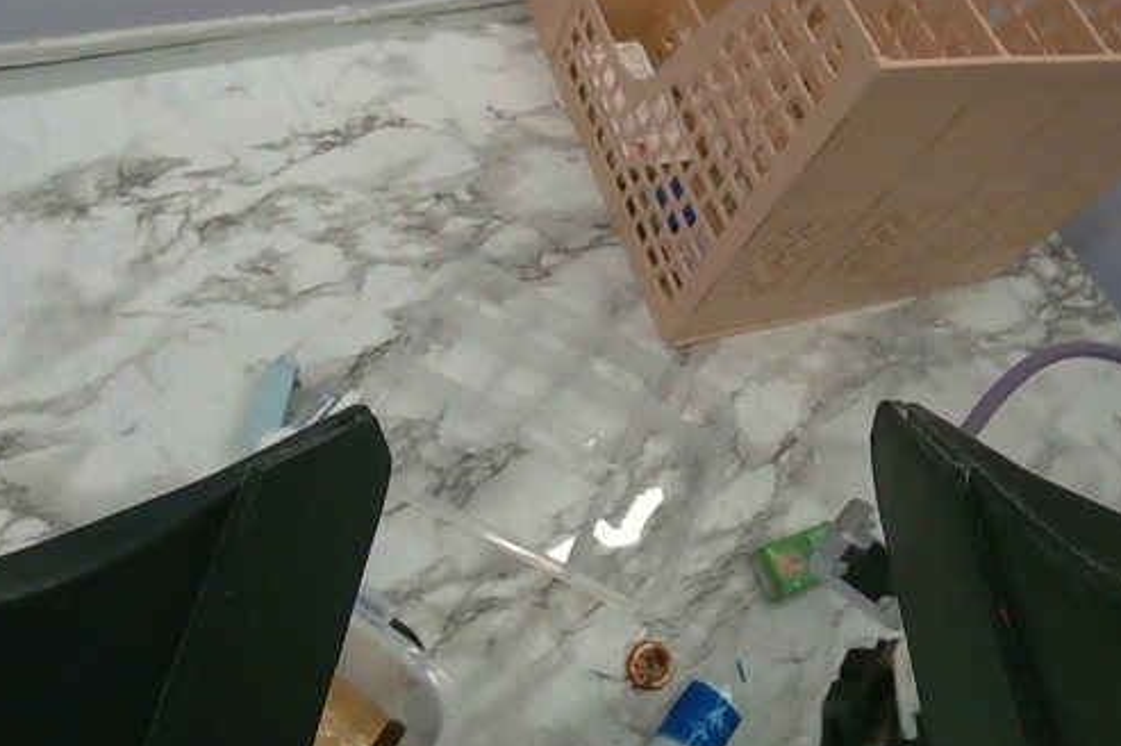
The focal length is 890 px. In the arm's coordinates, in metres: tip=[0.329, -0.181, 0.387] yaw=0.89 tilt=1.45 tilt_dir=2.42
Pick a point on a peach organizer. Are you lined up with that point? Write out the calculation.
Peach organizer: at (831, 128)
Spot straight below the gripper: (415, 696)
Error right in the picture ≈ 0.141 m
Error up in the picture ≈ 0.236 m
Picture right, in the arm's axes = (cos(yaw), sin(yaw)) = (cos(0.89), sin(0.89)) = (0.629, 0.777)
Picture up, in the arm's axes = (-sin(yaw), cos(yaw)) = (-0.777, 0.629)
Move = error right × picture right + error up × picture up = 0.141 × (0.629, 0.777) + 0.236 × (-0.777, 0.629) = (-0.095, 0.258) m
Target = tip + move = (0.329, -0.181) + (-0.095, 0.258) = (0.234, 0.077) m
Distance to move = √((-0.095)² + 0.258²) = 0.275 m
Lined up (within 0.02 m)? 0.275 ≥ 0.02, so no
